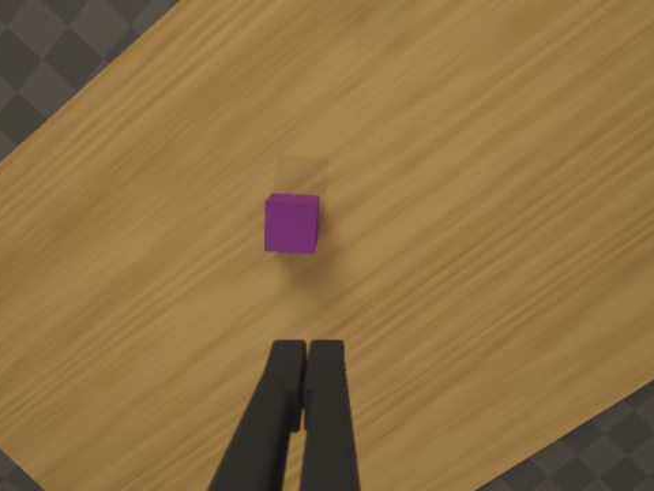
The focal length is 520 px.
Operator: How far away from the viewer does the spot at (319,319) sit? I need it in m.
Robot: 0.255 metres
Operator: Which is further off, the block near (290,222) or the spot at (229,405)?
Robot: the spot at (229,405)
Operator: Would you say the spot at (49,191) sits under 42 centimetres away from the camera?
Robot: yes
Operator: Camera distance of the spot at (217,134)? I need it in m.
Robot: 0.234 metres
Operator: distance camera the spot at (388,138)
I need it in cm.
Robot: 23.2 centimetres
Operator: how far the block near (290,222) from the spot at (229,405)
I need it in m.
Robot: 0.110 metres
